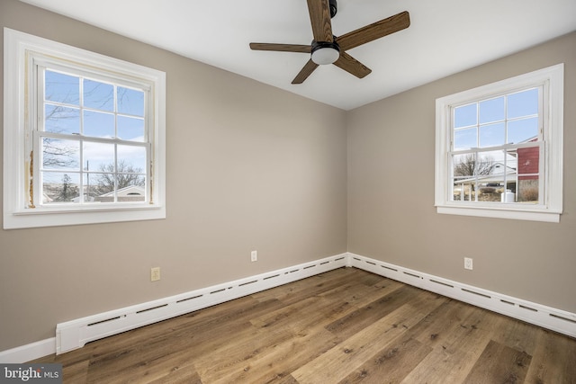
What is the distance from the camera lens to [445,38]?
76.9 inches

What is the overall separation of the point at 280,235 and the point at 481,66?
2867mm

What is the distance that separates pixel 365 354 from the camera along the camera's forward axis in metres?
1.70

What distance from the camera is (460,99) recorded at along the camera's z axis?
253cm

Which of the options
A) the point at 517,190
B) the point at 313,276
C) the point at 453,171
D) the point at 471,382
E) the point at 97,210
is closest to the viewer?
the point at 471,382

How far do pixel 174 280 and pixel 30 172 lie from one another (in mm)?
1371

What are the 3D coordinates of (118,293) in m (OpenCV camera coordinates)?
(-1.43, 0.86, 1.93)

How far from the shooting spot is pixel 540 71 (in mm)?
2035

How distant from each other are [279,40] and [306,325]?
2566mm

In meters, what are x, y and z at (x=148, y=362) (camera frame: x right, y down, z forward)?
(-0.99, 1.21, 1.61)

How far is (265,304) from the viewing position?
8.00ft

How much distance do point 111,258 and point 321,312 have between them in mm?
1959

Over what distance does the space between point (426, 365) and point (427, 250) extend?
149cm

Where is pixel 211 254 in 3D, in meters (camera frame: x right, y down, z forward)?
(-0.81, 0.67, 2.42)

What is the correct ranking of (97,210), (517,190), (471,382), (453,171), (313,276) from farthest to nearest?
(313,276) > (453,171) > (517,190) > (97,210) > (471,382)

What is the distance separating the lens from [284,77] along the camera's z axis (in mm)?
2658

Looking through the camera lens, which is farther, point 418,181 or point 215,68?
point 418,181

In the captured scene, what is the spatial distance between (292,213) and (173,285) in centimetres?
158

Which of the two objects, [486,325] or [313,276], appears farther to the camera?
[313,276]

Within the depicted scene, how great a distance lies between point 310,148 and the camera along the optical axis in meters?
3.26

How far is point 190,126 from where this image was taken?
229 cm

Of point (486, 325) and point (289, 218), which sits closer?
point (486, 325)

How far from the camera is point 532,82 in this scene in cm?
210
